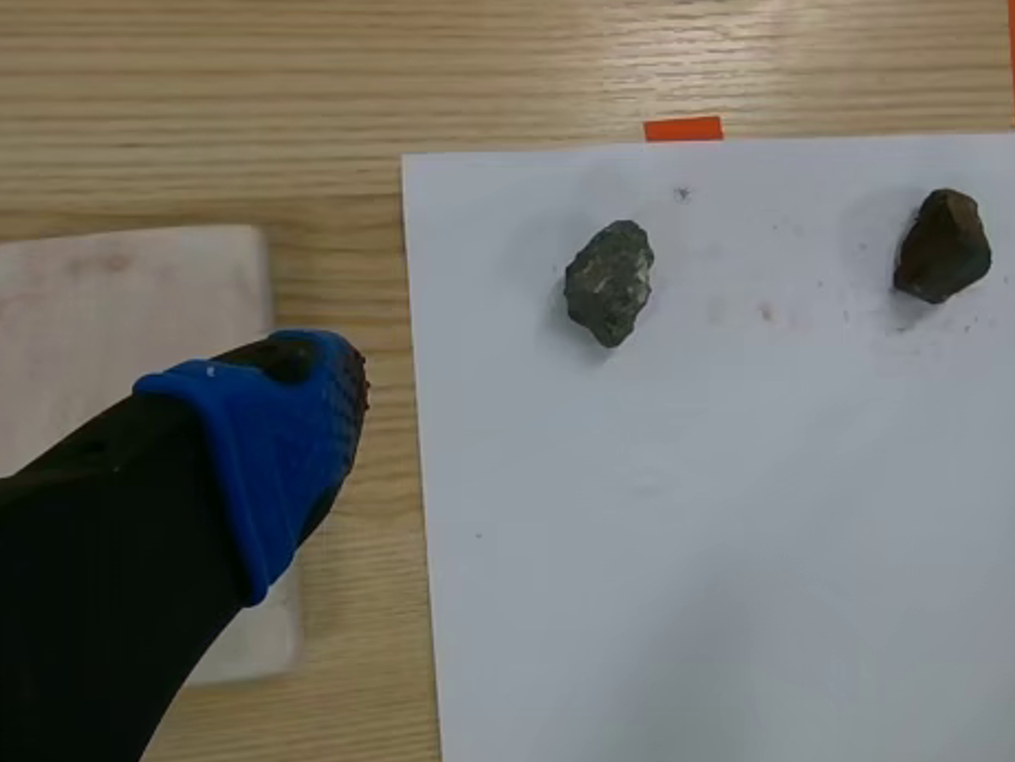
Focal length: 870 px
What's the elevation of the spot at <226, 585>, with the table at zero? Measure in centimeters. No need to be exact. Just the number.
12
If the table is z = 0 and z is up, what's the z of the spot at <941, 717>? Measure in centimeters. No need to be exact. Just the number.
0
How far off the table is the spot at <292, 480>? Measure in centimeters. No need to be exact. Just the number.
11
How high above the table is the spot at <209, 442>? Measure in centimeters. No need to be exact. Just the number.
12
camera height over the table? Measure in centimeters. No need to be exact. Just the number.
22
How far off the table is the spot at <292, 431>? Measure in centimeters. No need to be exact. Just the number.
11
